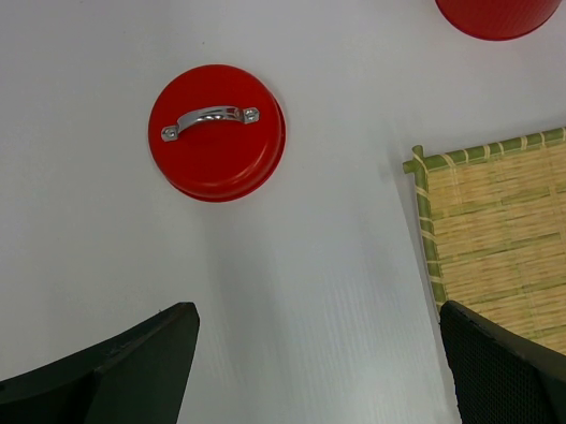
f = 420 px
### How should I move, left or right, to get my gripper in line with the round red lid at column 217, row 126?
Left.

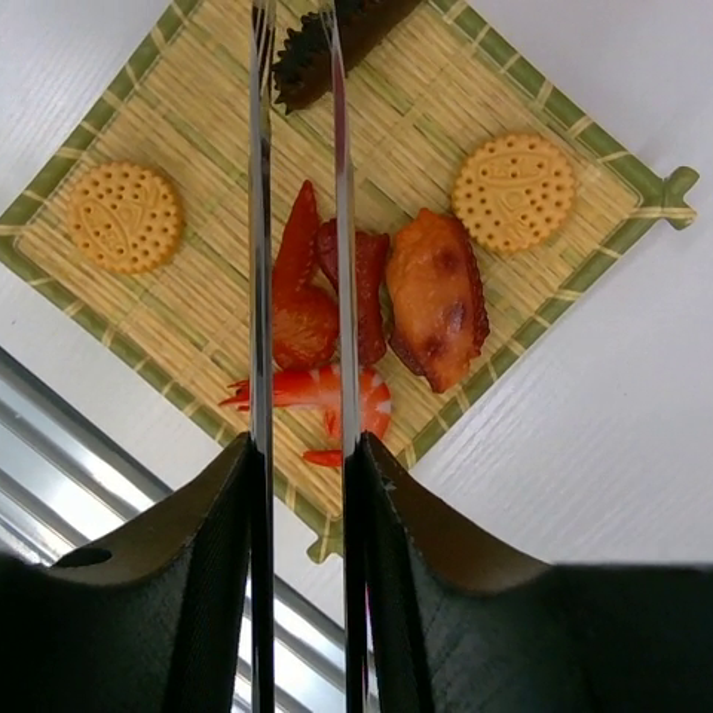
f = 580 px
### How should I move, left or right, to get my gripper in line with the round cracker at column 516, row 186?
Right.

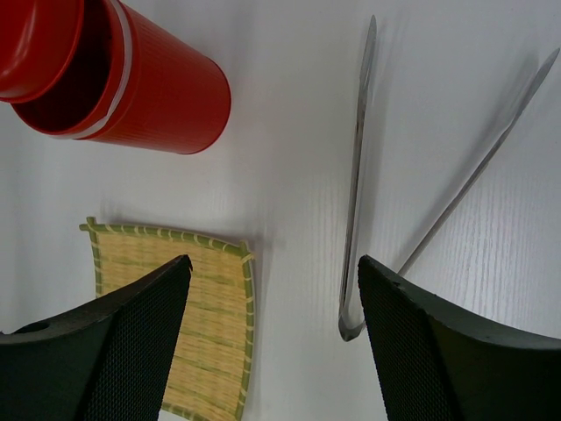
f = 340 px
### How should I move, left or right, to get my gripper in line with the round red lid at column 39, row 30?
Left.

